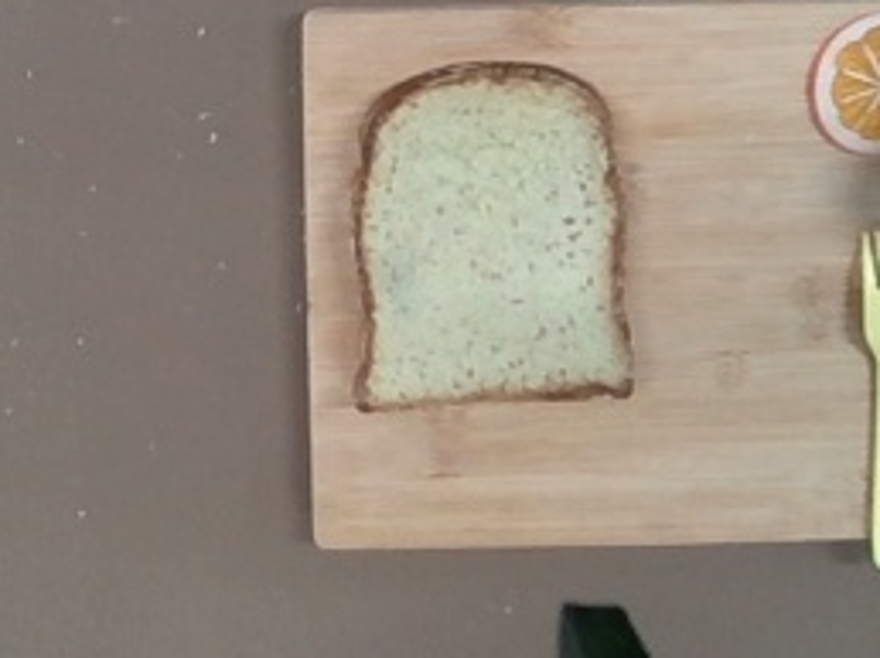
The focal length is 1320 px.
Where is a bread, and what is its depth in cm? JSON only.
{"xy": [489, 192], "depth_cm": 54.4}
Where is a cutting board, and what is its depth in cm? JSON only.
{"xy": [741, 438], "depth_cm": 56.7}
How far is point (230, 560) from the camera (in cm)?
60.1
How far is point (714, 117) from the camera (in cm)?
53.4
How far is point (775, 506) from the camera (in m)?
0.574
